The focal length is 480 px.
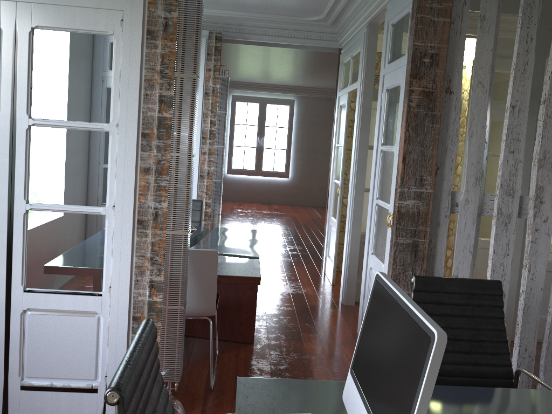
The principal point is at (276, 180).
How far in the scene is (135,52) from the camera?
2.39m

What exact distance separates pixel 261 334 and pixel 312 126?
28.6 feet

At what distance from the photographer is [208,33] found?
543 centimetres

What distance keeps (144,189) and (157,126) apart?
0.33m

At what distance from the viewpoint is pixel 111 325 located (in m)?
2.50

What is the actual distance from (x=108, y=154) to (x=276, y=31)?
12.3ft

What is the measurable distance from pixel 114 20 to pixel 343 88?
366 cm

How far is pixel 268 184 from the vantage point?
481 inches

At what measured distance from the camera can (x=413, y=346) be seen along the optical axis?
108 cm

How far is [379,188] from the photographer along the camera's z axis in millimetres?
3814

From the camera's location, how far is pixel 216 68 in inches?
215

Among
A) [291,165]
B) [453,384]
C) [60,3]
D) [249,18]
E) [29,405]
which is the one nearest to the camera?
[453,384]

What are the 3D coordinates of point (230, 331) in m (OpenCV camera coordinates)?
(-0.35, 1.18, 3.74)

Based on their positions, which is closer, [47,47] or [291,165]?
[47,47]

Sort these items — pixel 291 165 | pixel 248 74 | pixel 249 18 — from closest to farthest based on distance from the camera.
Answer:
pixel 249 18 < pixel 248 74 < pixel 291 165

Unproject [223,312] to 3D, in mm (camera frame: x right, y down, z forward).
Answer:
(-412, 1034, 3738)

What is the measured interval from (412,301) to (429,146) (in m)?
1.38

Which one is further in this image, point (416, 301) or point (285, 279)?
point (285, 279)

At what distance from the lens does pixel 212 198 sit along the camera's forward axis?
5552 mm

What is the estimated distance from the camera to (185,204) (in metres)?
2.44

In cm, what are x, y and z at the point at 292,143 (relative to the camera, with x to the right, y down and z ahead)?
(42, -93, 1216)

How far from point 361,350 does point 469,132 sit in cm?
148

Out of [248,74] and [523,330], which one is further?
[248,74]
